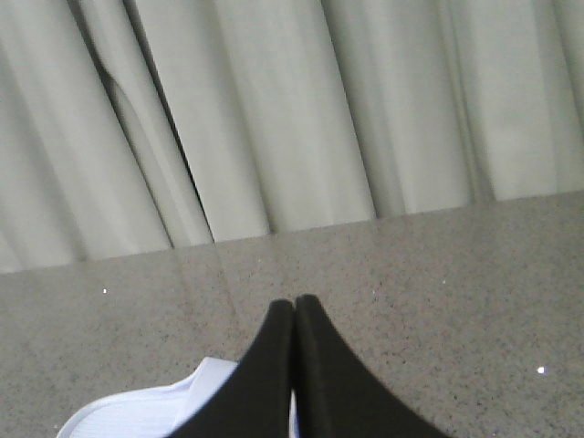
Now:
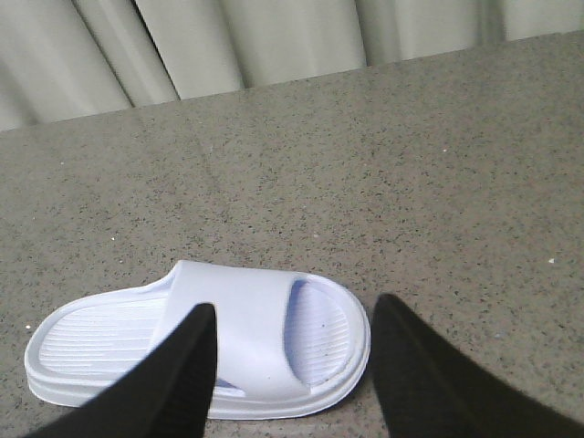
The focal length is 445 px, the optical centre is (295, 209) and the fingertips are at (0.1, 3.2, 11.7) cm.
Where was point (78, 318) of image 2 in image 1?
[108, 413]
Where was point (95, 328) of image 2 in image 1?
[122, 422]
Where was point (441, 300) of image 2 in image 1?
[441, 404]
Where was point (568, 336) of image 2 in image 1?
[558, 433]
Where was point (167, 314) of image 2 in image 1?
[186, 407]
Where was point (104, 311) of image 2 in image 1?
[131, 408]
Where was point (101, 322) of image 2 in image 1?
[128, 418]
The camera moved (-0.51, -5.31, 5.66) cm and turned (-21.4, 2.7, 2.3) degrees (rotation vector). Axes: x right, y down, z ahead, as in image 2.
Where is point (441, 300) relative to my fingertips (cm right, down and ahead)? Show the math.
In image 1: (441, 404)
Lens distortion: small
With the camera's turn undone = (441, 404) rotated by (21.4, -2.7, -2.3) degrees = (411, 220)
Disparity in y = 220 - 300 = -80 px
Pixels from centre = 220 - 209 = 11 px
Depth = (focal length × move down - pixels from centre × move ahead) / disparity = (445 × (-5.31) - 11 × 5.66) / (-80) = (-2362.95 - 62.26) / (-80) = -2425.21 / (-80) = 30.3 cm
Right of the camera = (x - centre x) × depth / focal length = (441 - 295) × 30.3 / 445 = 9.9 cm
Down from the camera = (y - centre y) × depth / focal length = (300 - 209) × 30.3 / 445 = 6.2 cm
From the fingertips = (right, down, depth) - fingertips = (9.9, 6.2, 30.3) - (0.1, 3.2, 11.7) = (9.8, 3.0, 18.6) cm
Is that point where the fingertips would close? no
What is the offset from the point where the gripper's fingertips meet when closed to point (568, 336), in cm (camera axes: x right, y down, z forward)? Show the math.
In image 1: (558, 433)
Lens distortion: small
With the camera's turn undone = (558, 433) rotated by (21.4, -2.7, -2.3) degrees = (511, 239)
Disparity in y = 239 - 336 = -97 px
Pixels from centre = 239 - 209 = 30 px
Depth = (focal length × move down - pixels from centre × move ahead) / disparity = (445 × (-5.31) - 30 × 5.66) / (-97) = (-2362.95 - 169.8) / (-97) = -2532.75 / (-97) = 26.1 cm
Right of the camera ≈ 15.8 cm
Down from the camera ≈ 7.3 cm
From the fingertips = (right, down, depth) - fingertips = (15.8, 7.3, 26.1) - (0.1, 3.2, 11.7) = (15.7, 4.1, 14.4) cm
Is that point where the fingertips would close? no
